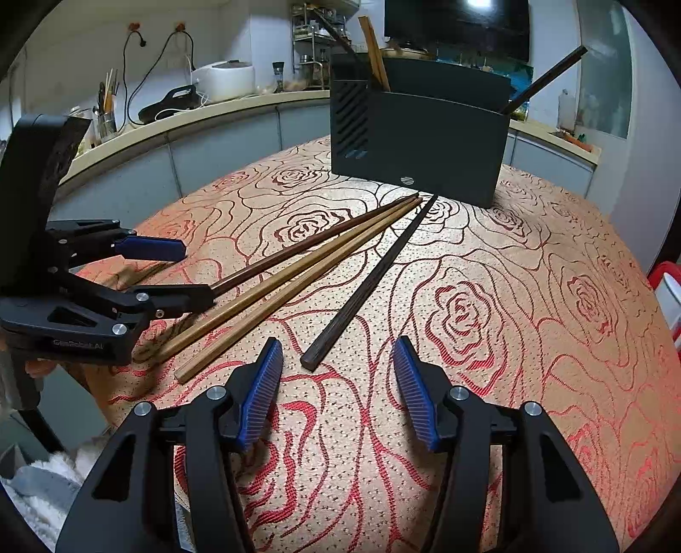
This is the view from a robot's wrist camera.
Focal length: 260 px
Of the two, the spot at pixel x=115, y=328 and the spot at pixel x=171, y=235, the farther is the spot at pixel x=171, y=235.
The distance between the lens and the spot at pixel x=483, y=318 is 0.14 m.
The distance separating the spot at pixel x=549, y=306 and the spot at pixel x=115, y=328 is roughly 0.26 m.
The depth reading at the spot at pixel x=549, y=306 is 0.15 m.
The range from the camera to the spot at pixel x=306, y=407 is 0.11 m.
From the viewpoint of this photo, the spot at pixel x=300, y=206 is 0.25 m away.
